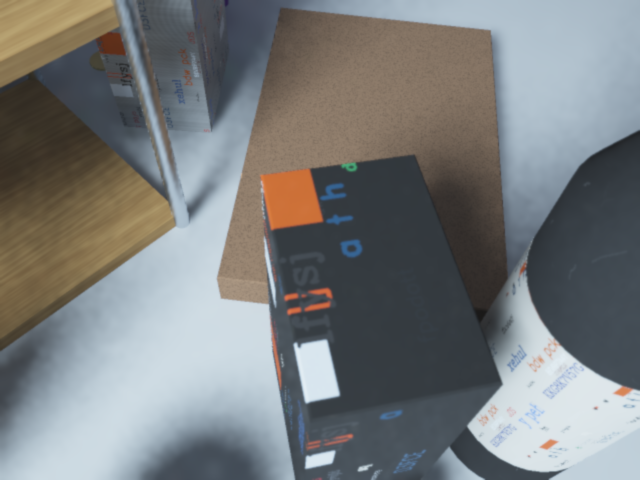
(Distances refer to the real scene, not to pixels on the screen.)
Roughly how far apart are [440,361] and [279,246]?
6.4 centimetres

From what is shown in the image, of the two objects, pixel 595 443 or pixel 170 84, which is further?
pixel 170 84

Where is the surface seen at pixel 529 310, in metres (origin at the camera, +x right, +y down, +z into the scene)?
(0.073, 0.025, 0.210)

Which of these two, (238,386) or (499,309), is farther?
(238,386)

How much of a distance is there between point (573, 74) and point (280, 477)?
39.3 cm

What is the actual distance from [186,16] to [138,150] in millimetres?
113

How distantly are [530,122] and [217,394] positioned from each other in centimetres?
31.0

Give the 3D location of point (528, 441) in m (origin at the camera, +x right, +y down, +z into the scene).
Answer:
(0.089, 0.086, 0.256)

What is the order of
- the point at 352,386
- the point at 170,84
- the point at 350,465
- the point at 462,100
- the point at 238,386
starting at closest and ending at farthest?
the point at 352,386, the point at 350,465, the point at 238,386, the point at 170,84, the point at 462,100

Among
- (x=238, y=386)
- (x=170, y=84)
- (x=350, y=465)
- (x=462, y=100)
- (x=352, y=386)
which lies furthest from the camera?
(x=462, y=100)

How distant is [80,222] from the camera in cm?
38.3

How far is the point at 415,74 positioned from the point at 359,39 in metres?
0.055

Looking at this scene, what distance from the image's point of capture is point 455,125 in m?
0.421

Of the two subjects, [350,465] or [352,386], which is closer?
[352,386]

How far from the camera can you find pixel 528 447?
261mm

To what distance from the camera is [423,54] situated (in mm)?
461

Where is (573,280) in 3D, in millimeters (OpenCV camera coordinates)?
(76, 12, 180)

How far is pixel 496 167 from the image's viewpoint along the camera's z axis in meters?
0.402

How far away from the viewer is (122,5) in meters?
0.255

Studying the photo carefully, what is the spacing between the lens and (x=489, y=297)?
34.7 centimetres

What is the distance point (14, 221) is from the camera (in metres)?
0.382

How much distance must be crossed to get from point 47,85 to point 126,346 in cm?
23.5

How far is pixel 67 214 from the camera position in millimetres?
386
